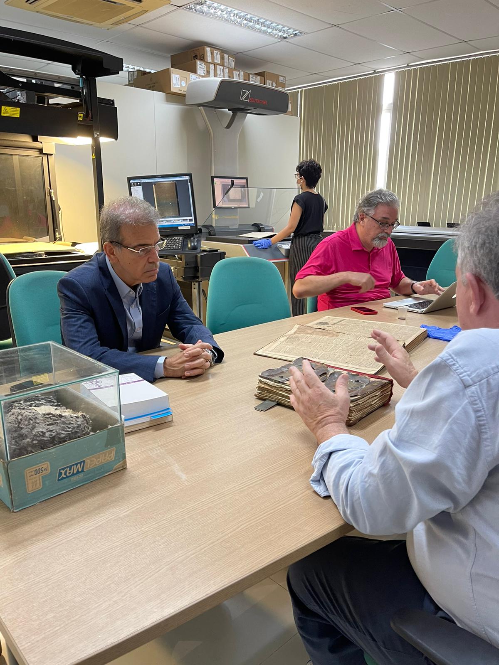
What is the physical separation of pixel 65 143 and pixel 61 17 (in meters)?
1.30

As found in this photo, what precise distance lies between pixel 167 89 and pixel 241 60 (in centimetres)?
120

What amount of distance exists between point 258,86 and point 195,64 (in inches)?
26.6

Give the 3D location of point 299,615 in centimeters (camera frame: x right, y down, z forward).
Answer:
(11, 61, 108)

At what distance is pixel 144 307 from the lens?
5.85ft

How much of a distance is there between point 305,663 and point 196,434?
799 mm

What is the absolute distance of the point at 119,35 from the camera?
4.80 m

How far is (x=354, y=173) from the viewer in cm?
699

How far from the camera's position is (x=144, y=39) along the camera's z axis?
16.1ft

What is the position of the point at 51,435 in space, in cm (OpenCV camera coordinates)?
(-34, 18, 86)

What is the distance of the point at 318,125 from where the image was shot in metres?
7.15

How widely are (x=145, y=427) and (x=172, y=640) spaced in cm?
73

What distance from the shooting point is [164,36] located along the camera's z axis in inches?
190

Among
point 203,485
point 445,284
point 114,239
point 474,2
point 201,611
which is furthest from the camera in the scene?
point 474,2

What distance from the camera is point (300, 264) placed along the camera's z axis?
436cm

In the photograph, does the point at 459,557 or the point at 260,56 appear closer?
the point at 459,557

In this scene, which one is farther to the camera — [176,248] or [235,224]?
[235,224]

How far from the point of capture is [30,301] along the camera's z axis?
1.87 metres

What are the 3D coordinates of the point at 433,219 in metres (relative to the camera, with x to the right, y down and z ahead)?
(2.32, -1.42, 6.30)

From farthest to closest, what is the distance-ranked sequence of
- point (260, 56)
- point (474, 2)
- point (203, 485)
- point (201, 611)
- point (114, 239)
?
1. point (260, 56)
2. point (474, 2)
3. point (114, 239)
4. point (203, 485)
5. point (201, 611)

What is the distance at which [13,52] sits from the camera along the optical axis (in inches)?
87.7

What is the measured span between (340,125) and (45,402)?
693 centimetres

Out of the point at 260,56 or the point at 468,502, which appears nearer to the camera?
the point at 468,502
